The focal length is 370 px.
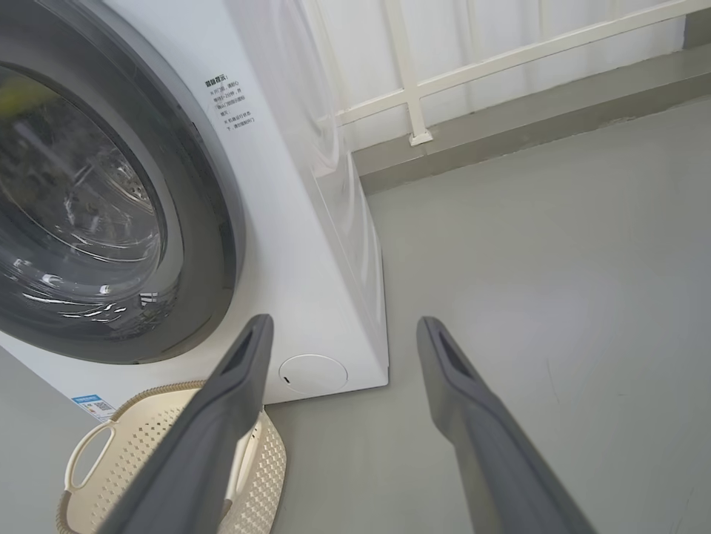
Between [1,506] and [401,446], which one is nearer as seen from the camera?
[401,446]

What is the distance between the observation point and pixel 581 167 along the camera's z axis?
2.913 ft

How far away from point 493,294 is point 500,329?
0.281 ft

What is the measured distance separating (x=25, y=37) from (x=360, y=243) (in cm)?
45.5

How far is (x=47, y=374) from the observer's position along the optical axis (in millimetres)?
568

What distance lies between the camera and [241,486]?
0.391 meters

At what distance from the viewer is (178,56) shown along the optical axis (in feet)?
0.975

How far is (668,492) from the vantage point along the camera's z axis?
37.0cm

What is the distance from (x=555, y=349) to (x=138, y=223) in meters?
0.590

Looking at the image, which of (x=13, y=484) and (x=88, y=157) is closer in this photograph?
(x=88, y=157)

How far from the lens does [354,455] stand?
51.1 cm

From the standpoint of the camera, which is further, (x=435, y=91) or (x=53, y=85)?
(x=435, y=91)

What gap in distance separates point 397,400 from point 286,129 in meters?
0.416

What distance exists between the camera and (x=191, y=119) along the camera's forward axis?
30.2 cm

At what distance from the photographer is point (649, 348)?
495mm

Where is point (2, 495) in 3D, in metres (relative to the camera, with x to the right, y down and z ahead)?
(-0.707, 0.459, 0.649)

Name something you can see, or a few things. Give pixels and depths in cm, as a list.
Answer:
- white railing (422, 88): 104.4 cm

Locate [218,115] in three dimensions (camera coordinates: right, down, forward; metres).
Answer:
(-0.126, -0.139, 0.323)
